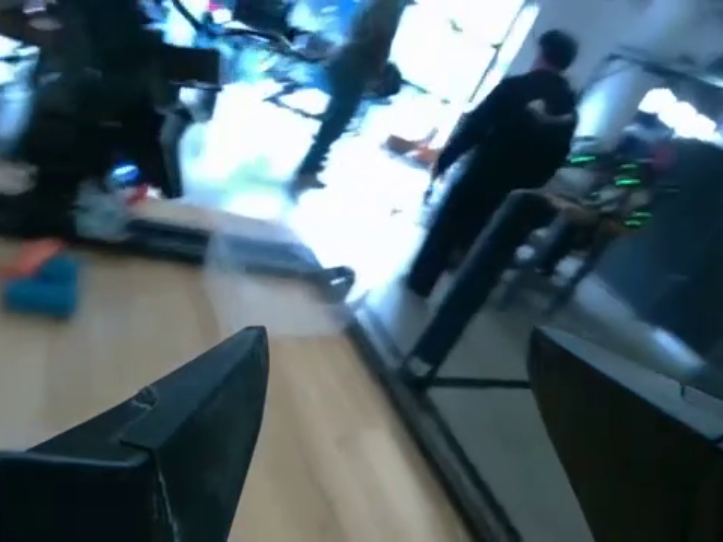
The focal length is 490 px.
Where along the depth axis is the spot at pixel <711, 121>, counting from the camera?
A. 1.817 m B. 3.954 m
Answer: B. 3.954 m
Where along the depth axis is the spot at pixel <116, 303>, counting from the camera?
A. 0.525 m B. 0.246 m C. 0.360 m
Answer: A. 0.525 m
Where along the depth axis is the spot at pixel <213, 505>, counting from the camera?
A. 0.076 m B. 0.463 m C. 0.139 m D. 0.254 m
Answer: A. 0.076 m
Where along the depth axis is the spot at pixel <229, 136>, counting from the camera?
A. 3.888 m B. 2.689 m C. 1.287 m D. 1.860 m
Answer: A. 3.888 m
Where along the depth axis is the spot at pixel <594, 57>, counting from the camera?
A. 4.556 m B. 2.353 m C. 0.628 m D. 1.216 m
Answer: A. 4.556 m
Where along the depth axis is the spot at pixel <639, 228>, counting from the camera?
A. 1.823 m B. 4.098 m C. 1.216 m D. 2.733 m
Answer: B. 4.098 m
